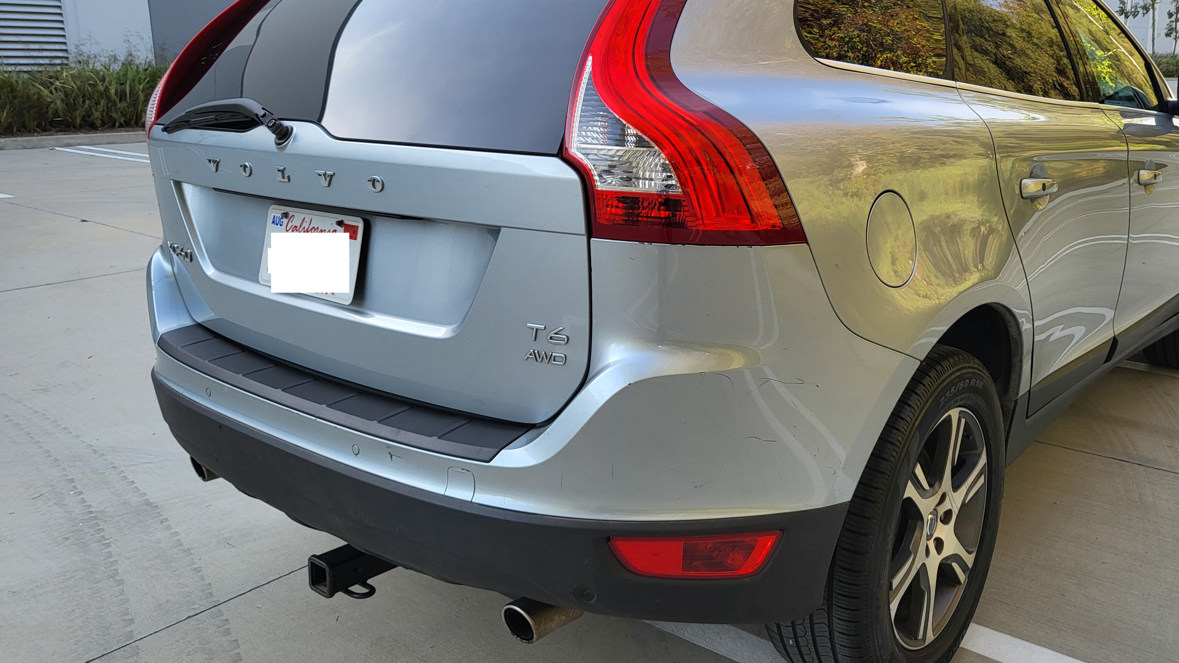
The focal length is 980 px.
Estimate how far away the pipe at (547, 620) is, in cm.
162.3
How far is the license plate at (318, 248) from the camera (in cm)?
177.8
